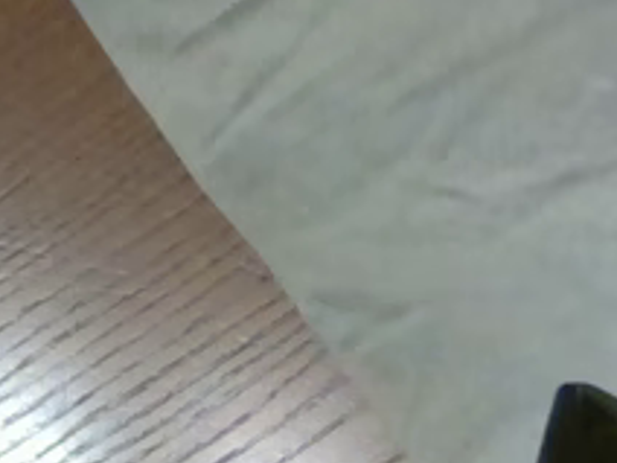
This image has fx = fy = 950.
<question>Work out how far pixel 595,56 is from the camera's viewpoint. Roughly is fine.</question>
<answer>~22 cm</answer>
<question>In this picture, how far from the camera is pixel 344,36? Roughly is fine.</question>
<answer>~21 cm</answer>
<question>How much distance separates the camera from pixel 286,382? Roughly is fine.</question>
<answer>~24 cm</answer>
<question>Depth to pixel 245,452, please. Roughly is fine.</question>
<answer>~24 cm</answer>
<question>Could you estimate how far pixel 199,202 is from the camera? Roughly is fine.</question>
<answer>~22 cm</answer>
<question>Depth reading at pixel 176,147? Roughly is fine.</question>
<answer>~21 cm</answer>
<question>Depth of pixel 344,313 from the viewer? Roughly is fine.</question>
<answer>~23 cm</answer>
<question>How far are pixel 344,313 and pixel 176,147 from each other? Roughly is fine.</question>
<answer>~6 cm</answer>
